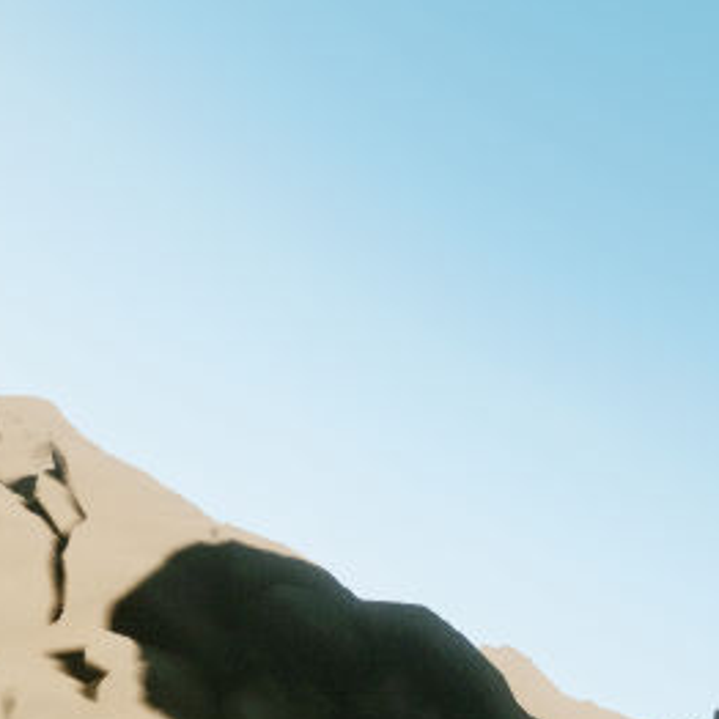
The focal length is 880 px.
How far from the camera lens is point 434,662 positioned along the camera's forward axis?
977 centimetres

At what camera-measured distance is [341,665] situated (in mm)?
9633

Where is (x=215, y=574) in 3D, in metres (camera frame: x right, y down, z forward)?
(-1.73, 2.71, 10.56)

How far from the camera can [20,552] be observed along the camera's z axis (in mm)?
9310

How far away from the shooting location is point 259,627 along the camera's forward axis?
9667mm

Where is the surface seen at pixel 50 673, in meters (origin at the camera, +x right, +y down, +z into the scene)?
(-2.81, 2.94, 7.90)

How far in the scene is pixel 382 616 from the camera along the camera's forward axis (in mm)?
10715

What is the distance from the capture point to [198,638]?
29.9ft

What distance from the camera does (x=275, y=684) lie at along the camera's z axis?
8813 millimetres

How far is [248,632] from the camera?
9621mm

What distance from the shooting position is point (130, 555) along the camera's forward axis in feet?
32.2

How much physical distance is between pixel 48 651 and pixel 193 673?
1394 millimetres

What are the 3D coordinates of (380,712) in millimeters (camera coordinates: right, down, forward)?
(227, 3766, 8782)

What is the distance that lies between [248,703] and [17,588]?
2.74 metres
